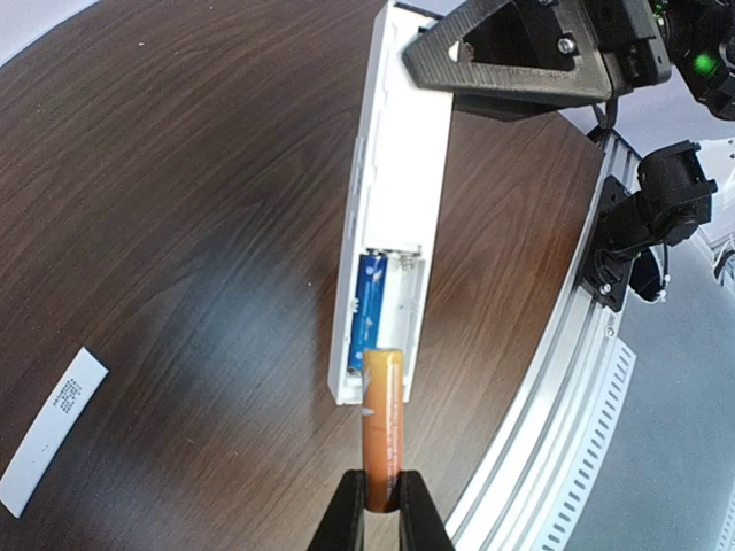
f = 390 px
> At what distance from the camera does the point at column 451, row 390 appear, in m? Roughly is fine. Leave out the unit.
0.30
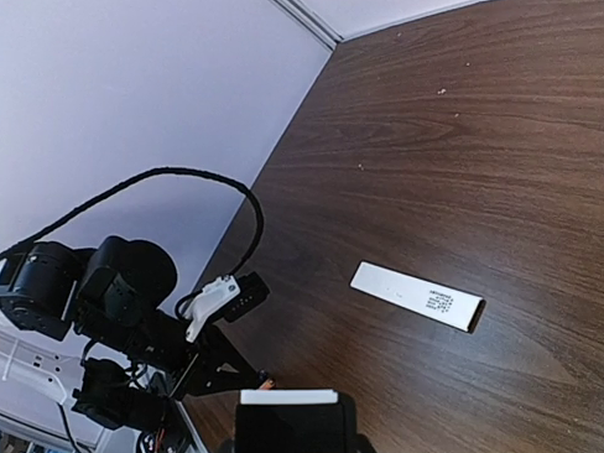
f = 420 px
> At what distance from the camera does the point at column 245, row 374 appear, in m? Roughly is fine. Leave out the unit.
0.43
